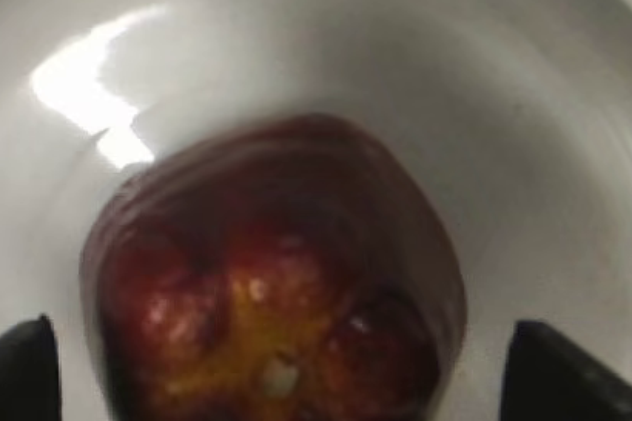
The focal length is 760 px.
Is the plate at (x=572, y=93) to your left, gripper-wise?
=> no
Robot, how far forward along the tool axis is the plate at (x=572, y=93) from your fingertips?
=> The plate at (x=572, y=93) is 6.2 cm ahead.
